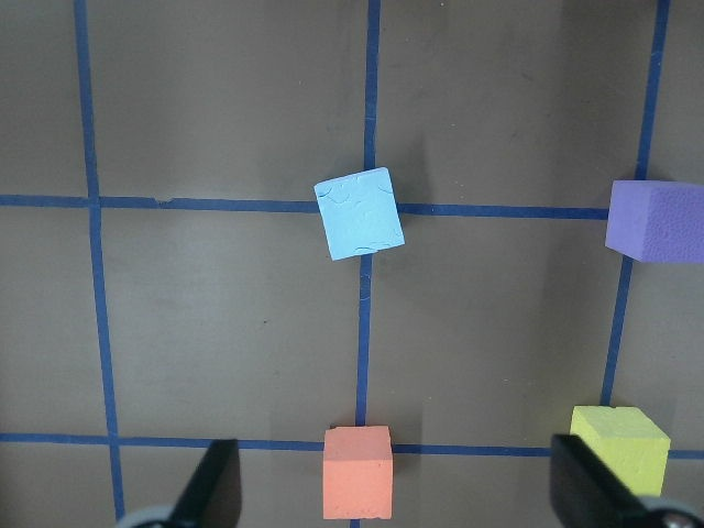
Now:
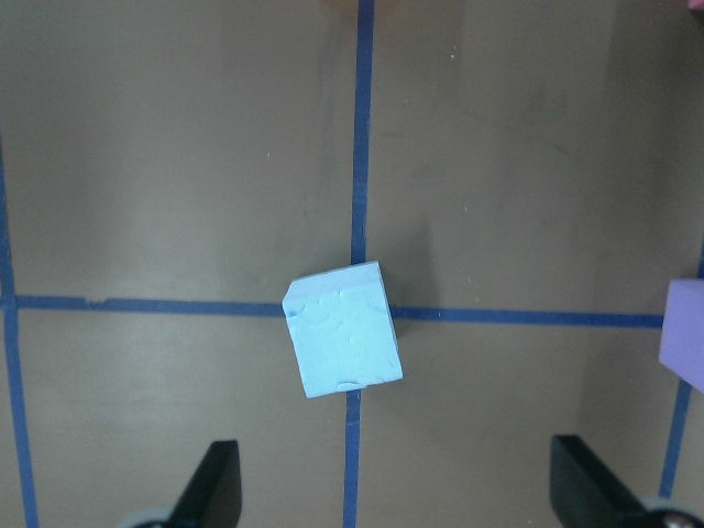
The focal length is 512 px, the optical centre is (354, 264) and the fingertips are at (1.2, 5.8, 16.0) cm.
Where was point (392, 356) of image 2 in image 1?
[396, 228]
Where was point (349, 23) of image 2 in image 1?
out of view
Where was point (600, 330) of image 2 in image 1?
[559, 221]
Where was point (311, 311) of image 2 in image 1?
[336, 193]
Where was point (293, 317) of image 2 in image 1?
[322, 197]
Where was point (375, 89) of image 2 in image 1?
[383, 30]
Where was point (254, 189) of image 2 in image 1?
[288, 110]
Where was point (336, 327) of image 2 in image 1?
[354, 205]
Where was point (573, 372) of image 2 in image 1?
[538, 255]
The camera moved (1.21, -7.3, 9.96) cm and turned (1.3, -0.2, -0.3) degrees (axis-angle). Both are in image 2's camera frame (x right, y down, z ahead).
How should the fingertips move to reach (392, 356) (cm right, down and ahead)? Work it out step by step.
In image 1: (396, 228)
Lens distortion: small
Corrected for the turn = (396, 228) rotated by (-1.3, 0.2, 0.3) degrees = (398, 240)
Disparity in y = 240 − 356 = -116 px
Pixels from centre = 240 − 264 = -24 px
Depth = (focal length × move down − pixels from centre × move ahead) / disparity = (512 × (-7.3) − (-24) × 9.96) / (-116) = (-3737.6 − (-239.04)) / (-116) = -3498.56 / (-116) = 30.2 cm
Right of the camera = (x − centre x) × depth / focal length = (392 − 354) × 30.2 / 512 = 2.2 cm
Down from the camera = (y − centre y) × depth / focal length = (356 − 264) × 30.2 / 512 = 5.4 cm
Offset = (right, down, depth) − fingertips = (2.2, 5.4, 30.2) − (1.2, 5.8, 16.0) = (1.0, -0.4, 14.2) cm
Between the fingers? no
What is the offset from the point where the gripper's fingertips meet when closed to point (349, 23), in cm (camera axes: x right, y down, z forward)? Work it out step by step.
In image 1: out of view, so can't triangulate
Depth ≈ 31.7 cm
Right of the camera = (x − centre x) × depth / focal length = (349 − 354) × 31.7 / 512 = -0.3 cm
Down from the camera = (y − centre y) × depth / focal length = (23 − 264) × 31.7 / 512 = -14.9 cm
Offset = (right, down, depth) − fingertips = (-0.3, -14.9, 31.7) − (1.2, 5.8, 16.0) = (-1.5, -20.7, 15.7) cm
Between the fingers? no
